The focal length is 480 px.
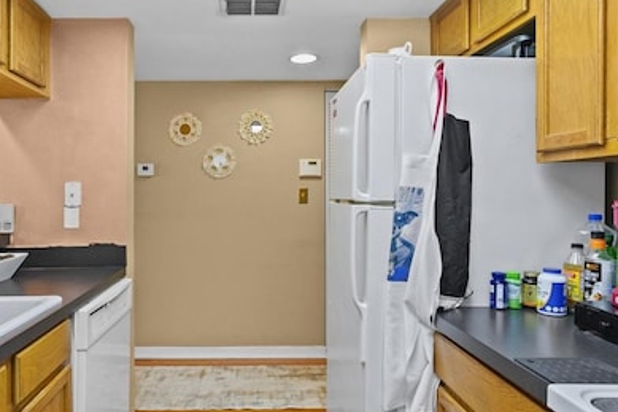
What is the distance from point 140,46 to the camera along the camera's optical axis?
2867mm

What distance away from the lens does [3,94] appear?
2260 mm

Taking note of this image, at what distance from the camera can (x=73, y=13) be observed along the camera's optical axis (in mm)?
2286

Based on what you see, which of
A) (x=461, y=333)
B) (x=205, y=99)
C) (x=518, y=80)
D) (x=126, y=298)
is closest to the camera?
(x=461, y=333)

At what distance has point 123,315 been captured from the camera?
7.46 feet

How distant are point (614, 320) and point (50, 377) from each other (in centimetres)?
169

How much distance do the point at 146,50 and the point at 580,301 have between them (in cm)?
260

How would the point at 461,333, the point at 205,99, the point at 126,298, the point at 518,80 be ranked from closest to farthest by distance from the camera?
the point at 461,333, the point at 518,80, the point at 126,298, the point at 205,99

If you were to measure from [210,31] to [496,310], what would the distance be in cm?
197

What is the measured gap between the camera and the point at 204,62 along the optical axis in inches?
127

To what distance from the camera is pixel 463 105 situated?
174 cm

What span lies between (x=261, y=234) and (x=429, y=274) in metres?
2.33

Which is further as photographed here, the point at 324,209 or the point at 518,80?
the point at 324,209

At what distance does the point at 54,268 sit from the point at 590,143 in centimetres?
233

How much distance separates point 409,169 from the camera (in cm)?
166

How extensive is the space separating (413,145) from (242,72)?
2144mm

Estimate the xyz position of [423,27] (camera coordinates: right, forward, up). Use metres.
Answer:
(0.57, 2.53, 0.91)

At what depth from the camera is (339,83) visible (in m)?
3.86

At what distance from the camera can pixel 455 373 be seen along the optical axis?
155 centimetres

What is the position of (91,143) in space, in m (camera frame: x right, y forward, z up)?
(-1.13, 2.39, 0.32)

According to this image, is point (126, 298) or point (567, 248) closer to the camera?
point (567, 248)

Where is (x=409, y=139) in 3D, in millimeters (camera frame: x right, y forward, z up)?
(333, 1697, 230)

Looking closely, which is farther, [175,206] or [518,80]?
[175,206]
